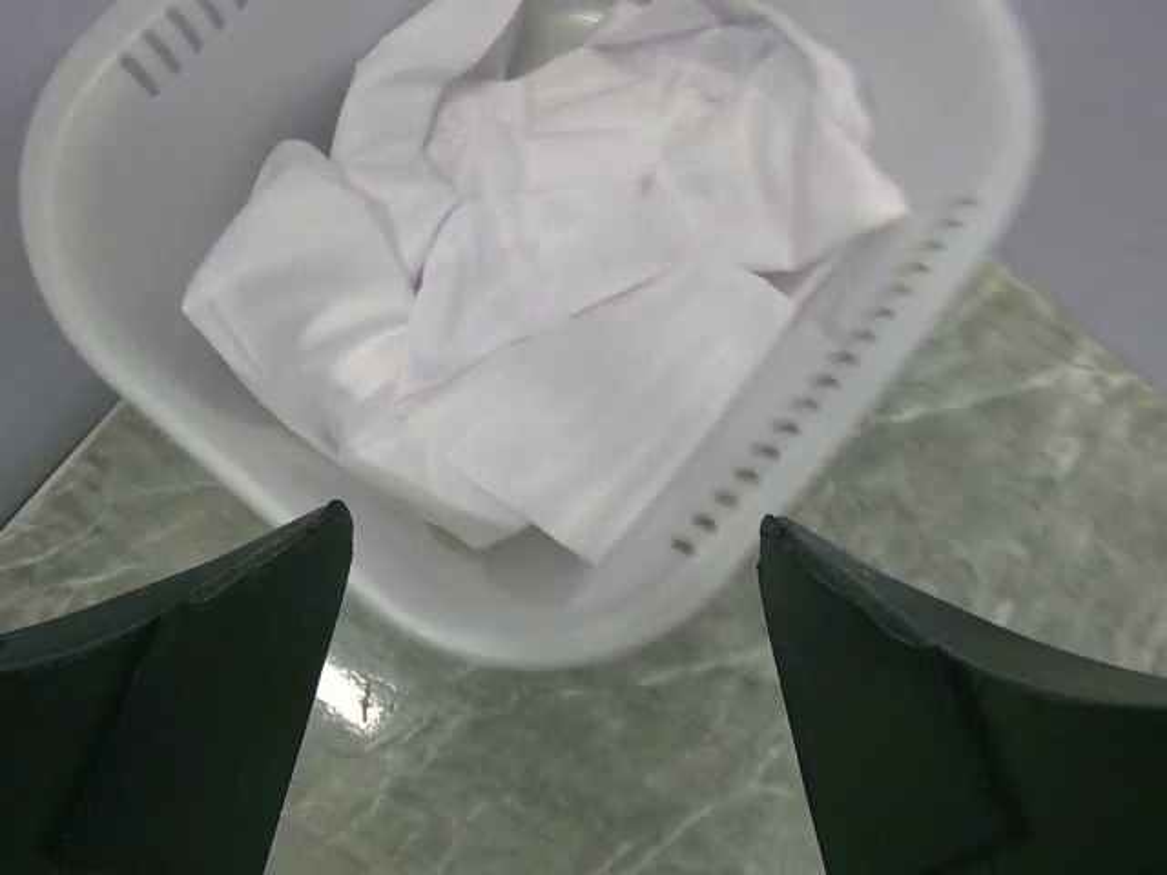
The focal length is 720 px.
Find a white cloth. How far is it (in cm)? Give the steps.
Pixel: (580, 214)
Endpoints: (359, 66), (737, 390)
Apparent size = √((737 - 359)² + (390 - 66)²) = 498 px
Real size ≈ 23.2 cm
Distance = focal length × real size / apparent size = 720 × 23.2 / 498 = 33.5 cm
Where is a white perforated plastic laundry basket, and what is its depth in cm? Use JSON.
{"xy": [159, 119], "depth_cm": 26.1}
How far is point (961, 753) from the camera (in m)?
0.070
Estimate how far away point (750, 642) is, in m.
0.401
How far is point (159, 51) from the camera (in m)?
0.250
